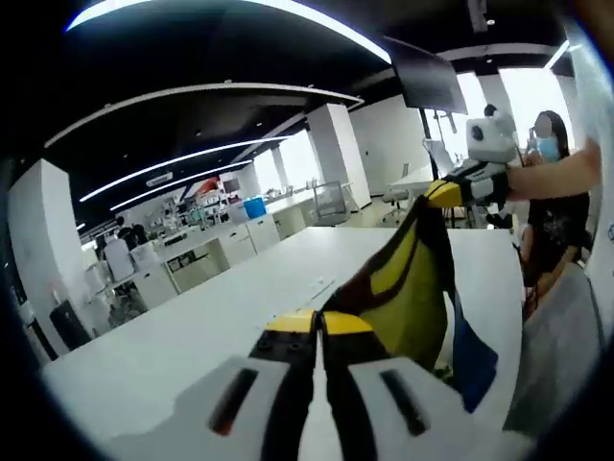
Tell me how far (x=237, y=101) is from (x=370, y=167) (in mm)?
3786

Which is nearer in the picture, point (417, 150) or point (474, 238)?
point (474, 238)

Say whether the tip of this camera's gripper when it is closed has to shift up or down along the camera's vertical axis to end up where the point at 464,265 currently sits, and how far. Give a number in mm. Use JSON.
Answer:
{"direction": "down", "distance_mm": 75}

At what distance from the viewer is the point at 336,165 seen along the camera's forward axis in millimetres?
4594

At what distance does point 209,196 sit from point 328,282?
623.7 centimetres

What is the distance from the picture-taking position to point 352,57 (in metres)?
2.495

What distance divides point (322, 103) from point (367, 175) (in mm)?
2314

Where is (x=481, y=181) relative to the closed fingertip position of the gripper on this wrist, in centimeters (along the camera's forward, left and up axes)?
(6.0, -20.8, 10.3)

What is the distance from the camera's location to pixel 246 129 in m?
4.555

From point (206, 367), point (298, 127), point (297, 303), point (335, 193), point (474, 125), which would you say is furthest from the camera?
point (298, 127)

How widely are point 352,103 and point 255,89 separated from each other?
2.881 m

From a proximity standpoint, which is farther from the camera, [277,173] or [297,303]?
[277,173]

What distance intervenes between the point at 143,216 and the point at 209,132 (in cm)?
343.8

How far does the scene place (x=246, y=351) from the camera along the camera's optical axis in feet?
1.352

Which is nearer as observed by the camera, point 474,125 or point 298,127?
point 474,125

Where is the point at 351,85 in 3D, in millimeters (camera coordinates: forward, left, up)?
(3681, -797, 3071)

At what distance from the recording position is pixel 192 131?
330.7 cm

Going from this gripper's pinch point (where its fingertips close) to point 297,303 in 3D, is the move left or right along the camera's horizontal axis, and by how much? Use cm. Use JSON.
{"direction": "left", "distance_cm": 5.2}

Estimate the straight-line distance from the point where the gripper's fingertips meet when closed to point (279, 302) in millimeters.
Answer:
542

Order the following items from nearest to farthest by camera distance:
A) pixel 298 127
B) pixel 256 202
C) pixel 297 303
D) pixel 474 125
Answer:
pixel 474 125
pixel 297 303
pixel 256 202
pixel 298 127

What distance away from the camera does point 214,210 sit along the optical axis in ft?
18.296

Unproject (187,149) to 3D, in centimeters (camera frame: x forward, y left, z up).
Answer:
(404.2, 318.8, 186.5)

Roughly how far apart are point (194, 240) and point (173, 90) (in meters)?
2.139

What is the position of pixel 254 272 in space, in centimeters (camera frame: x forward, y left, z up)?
(89.3, 28.4, -22.2)

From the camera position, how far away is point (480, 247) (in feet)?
1.729

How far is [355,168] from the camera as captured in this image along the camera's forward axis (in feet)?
15.282

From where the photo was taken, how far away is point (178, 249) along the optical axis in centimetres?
215.9
